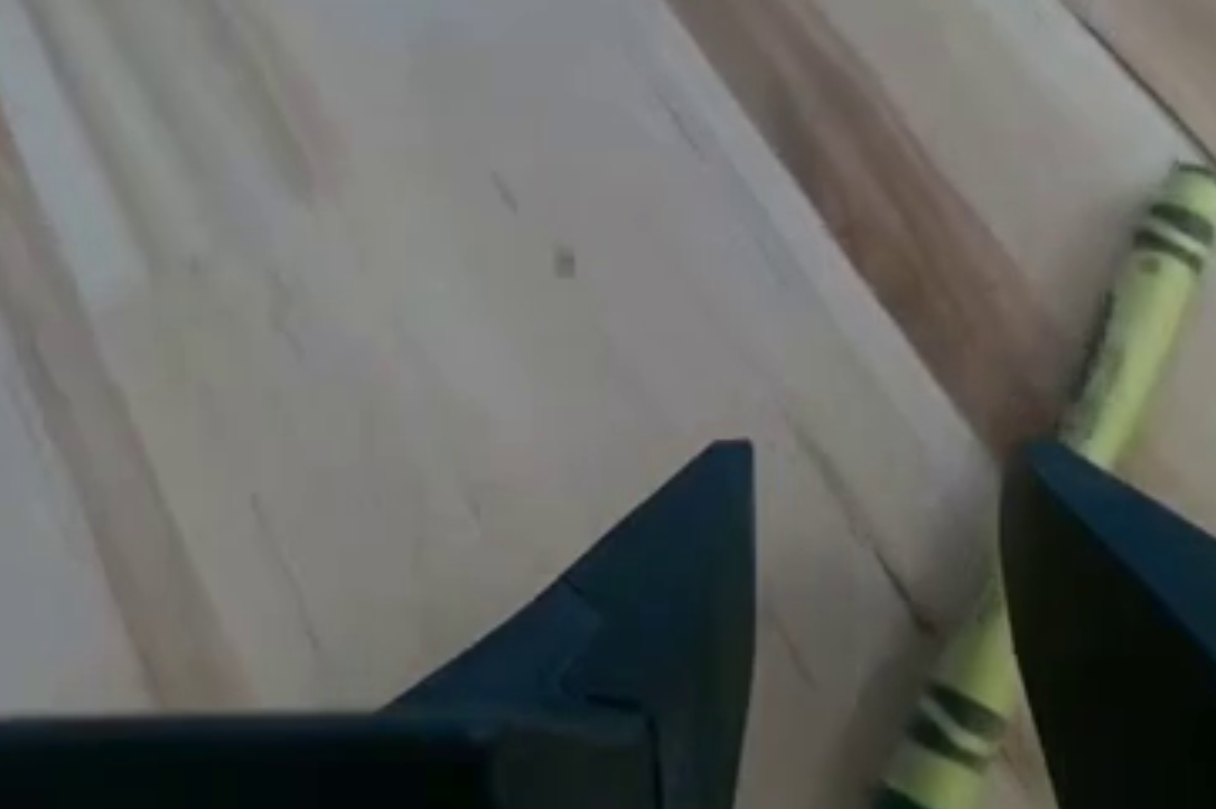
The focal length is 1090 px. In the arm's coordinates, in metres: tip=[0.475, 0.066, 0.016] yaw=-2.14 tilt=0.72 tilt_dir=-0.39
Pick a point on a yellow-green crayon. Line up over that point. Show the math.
Yellow-green crayon: at (969, 699)
Spot straight below the gripper: (884, 506)
Gap right in the image ≈ 0.008 m
Gap up in the image ≈ -0.021 m
Image right, in the arm's axes = (cos(yaw), sin(yaw)) = (cos(-2.14), sin(-2.14)) = (-0.539, -0.842)
Image up, in the arm's axes = (-sin(yaw), cos(yaw)) = (0.842, -0.539)
Move = gap right · image right + gap up · image up = 0.008 · (-0.539, -0.842) + (-0.021) · (0.842, -0.539) = (-0.022, 0.005) m
Target = tip + move = (0.475, 0.066) + (-0.022, 0.005) = (0.453, 0.071) m
Length of the move = √((-0.022)² + 0.005²) = 0.023 m
Lined up before moving (within 0.02 m)? 0.023 ≥ 0.02, so no
